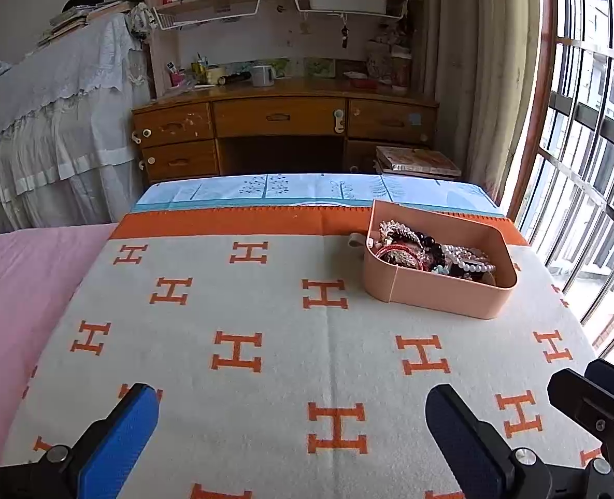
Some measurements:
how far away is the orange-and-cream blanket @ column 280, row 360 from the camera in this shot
26.9 cm.

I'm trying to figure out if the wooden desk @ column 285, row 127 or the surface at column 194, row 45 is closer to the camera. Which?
The wooden desk @ column 285, row 127.

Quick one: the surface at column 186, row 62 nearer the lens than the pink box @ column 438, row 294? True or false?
False.

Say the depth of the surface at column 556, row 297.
33.1 cm.

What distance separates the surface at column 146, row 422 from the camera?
8.8 cm.

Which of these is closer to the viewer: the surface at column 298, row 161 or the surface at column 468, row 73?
The surface at column 468, row 73.

